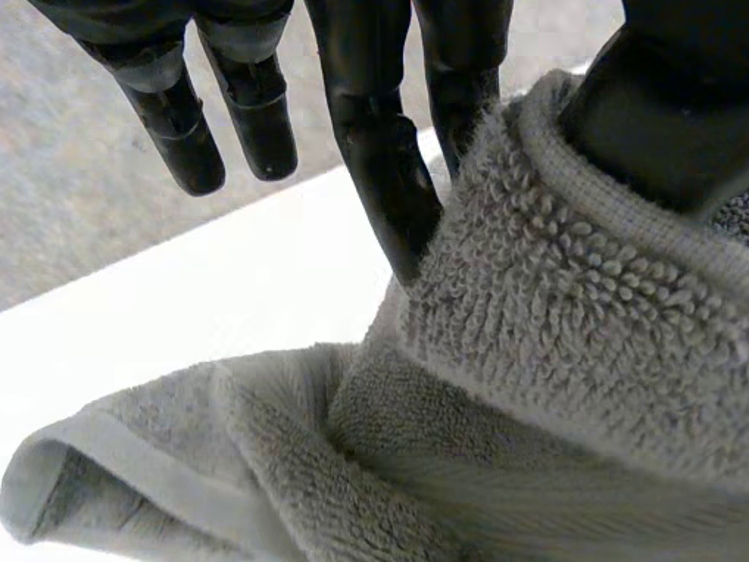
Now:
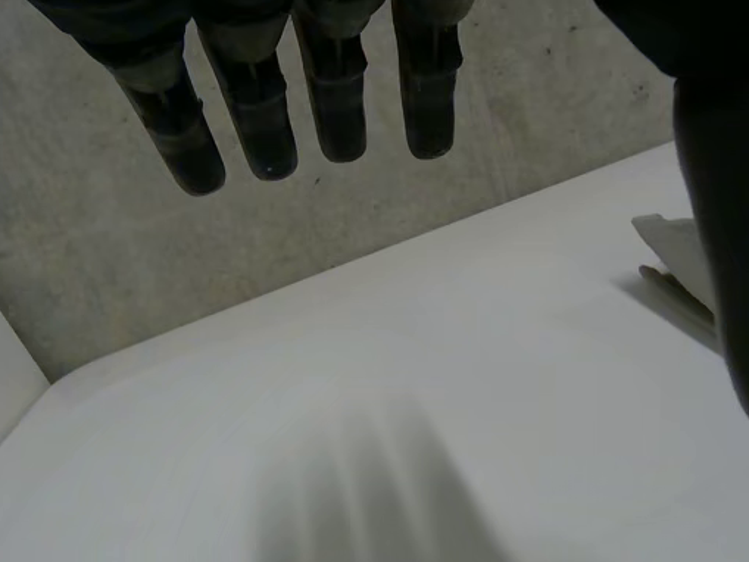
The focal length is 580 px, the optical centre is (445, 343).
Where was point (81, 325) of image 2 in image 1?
out of view
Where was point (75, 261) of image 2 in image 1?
out of view
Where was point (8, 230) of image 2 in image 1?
out of view
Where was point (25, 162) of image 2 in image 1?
out of view
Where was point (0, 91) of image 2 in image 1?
out of view
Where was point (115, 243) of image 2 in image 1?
out of view
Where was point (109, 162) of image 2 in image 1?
out of view
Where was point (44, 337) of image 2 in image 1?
out of view
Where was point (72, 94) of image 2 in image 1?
out of view
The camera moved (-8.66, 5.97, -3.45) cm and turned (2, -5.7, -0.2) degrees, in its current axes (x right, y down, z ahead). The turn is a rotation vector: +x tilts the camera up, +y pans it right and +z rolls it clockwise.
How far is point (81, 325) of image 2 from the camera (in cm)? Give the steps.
Match in image 1: out of view, so can't triangulate
Estimated depth ≈ 65.5 cm
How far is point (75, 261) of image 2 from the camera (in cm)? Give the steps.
Match in image 1: out of view, so can't triangulate
Estimated depth ≈ 62.9 cm
